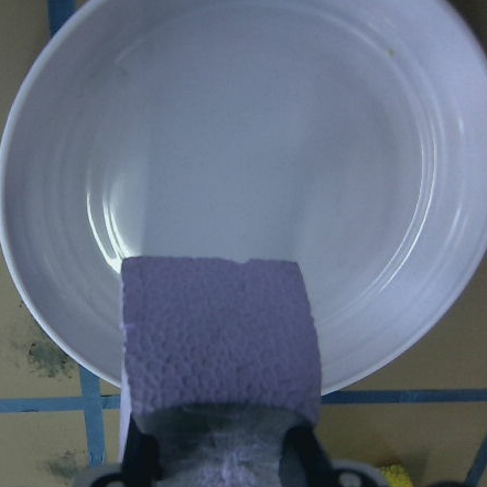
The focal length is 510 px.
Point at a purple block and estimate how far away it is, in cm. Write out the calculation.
Position in the image: (220, 331)
Opposite edges: (126, 336), (316, 343)
Size in the image = √((316 - 126)² + (343 - 336)²) = 190 px
Physical size ≈ 5.5 cm
Distance = focal length × physical size / size in the image = 510 × 5.5 / 190 = 14.8 cm
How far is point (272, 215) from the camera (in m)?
0.23
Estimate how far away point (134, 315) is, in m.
0.15
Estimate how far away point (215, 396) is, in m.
0.13
